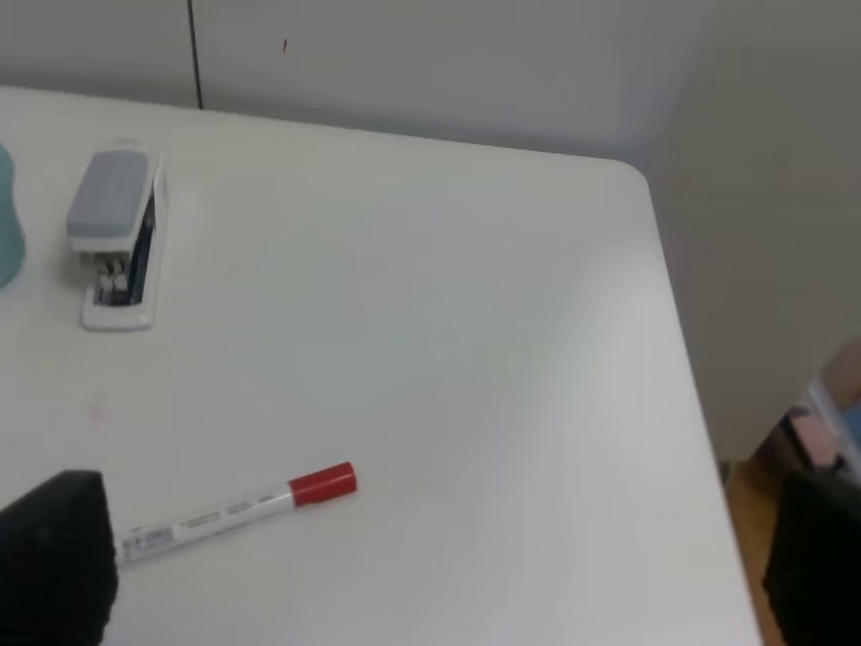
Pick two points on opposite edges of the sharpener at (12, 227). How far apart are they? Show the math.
True size ~ 7.7 cm
Edge pixels: (12, 162), (12, 279)
Size in the image = 279 - 162 = 117 px
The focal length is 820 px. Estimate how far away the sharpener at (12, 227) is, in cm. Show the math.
Distance = focal length * true size / size in the image = 820 * 7.7 / 117 = 54.0 cm
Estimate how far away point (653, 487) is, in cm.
50.4
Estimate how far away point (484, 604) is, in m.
0.442
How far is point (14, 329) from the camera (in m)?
0.528
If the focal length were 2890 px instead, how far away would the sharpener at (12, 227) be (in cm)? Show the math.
Distance = focal length * true size / size in the image = 2890 * 7.7 / 117 = 190.2 cm
